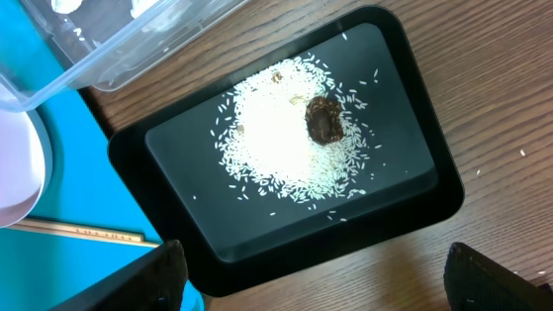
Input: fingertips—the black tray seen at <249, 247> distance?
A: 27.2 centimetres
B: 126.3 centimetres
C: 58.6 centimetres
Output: A: 27.2 centimetres
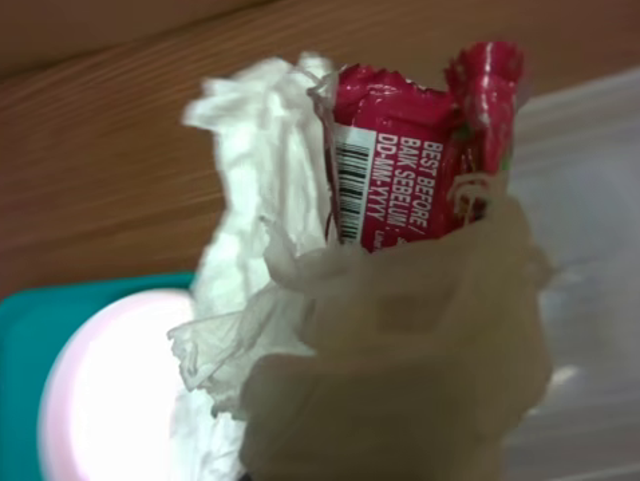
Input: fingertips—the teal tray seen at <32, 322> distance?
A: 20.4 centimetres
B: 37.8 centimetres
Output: B: 37.8 centimetres
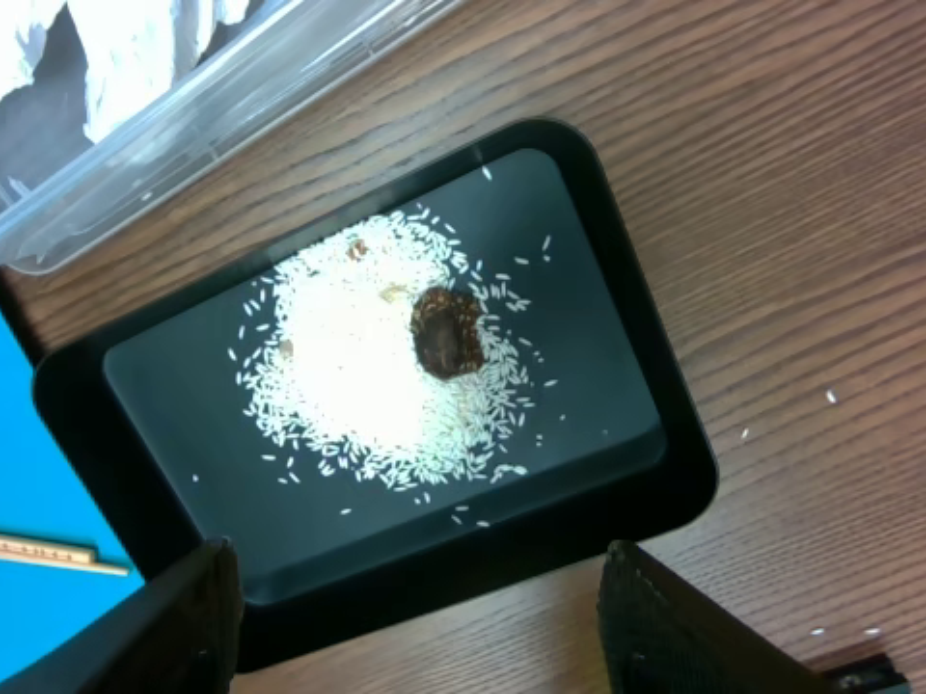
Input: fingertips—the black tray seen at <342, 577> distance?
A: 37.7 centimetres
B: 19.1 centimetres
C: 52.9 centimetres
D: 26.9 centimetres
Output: D: 26.9 centimetres
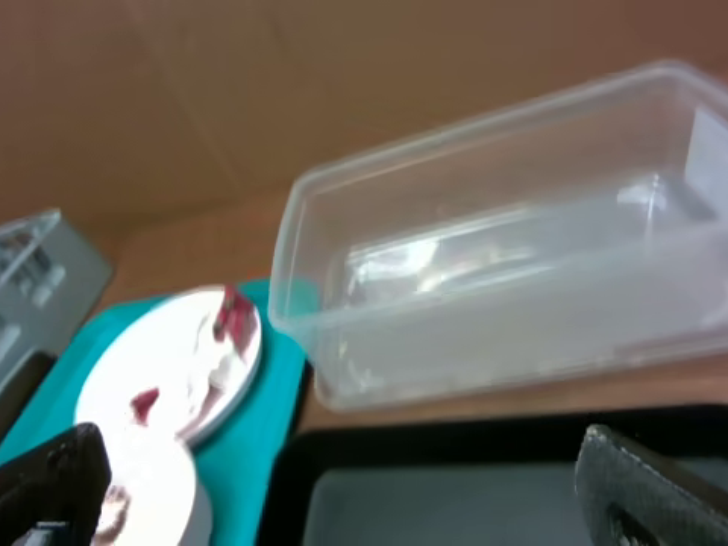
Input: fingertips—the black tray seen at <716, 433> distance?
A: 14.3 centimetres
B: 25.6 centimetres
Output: B: 25.6 centimetres
